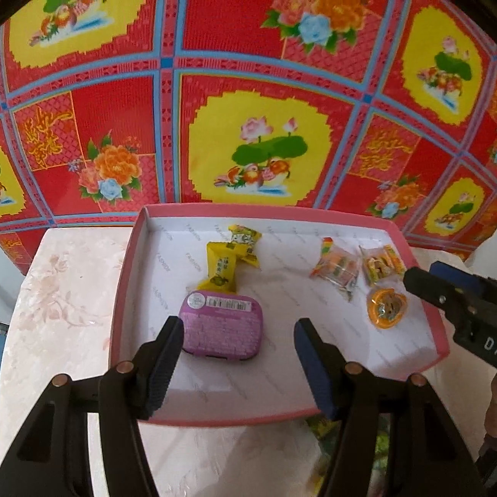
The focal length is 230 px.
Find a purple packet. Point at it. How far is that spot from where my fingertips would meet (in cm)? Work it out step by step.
Where the fingertips would meet: at (236, 321), depth ≈ 13.1 cm
Purple packet: at (222, 325), depth ≈ 15.3 cm
Forward = object depth − fingertip depth = 15.3 − 13.1 = 2.2 cm
Right of the fingertips ≈ -1.0 cm
Down from the fingertips ≈ 0.9 cm
Distance = √(forward² + right² + down²) = √(2.2² + (-1.0)² + 0.9²) = 2.6 cm
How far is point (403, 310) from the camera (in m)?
0.18
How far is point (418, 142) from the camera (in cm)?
15.0
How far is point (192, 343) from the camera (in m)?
0.14
